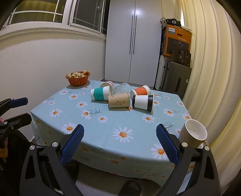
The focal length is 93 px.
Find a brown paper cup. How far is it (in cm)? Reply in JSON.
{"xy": [119, 101], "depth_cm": 38.0}
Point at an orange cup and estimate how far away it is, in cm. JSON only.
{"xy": [141, 90], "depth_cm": 45.8}
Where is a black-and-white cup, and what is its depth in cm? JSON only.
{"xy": [143, 102], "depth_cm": 38.0}
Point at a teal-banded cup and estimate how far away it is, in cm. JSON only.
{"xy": [100, 94], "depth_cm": 42.1}
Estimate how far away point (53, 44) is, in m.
0.55
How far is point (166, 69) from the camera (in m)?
1.15
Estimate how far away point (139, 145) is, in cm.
24.9
